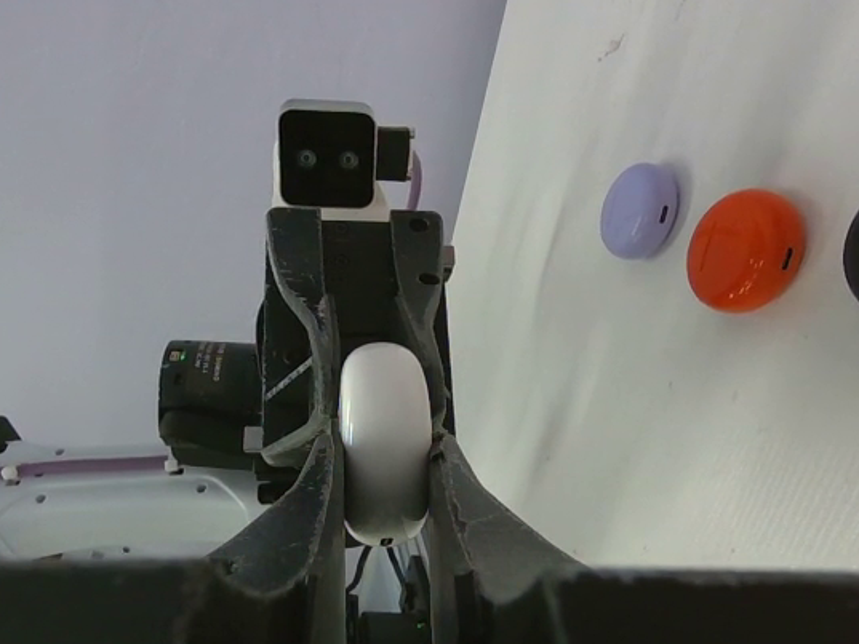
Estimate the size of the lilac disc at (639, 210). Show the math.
Real size ~ 4.8 cm
Edges: (639, 163), (639, 258)
Size in the image = 258 - 163 = 95 px
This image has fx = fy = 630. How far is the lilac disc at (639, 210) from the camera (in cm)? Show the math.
Depth = focal length * real size / size in the image = 630 * 4.8 / 95 = 31.8 cm
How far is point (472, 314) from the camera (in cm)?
60.0
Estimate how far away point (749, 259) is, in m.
0.23
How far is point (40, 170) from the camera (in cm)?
66.0
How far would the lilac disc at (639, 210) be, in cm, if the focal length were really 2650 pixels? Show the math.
Depth = focal length * real size / size in the image = 2650 * 4.8 / 95 = 133.9 cm
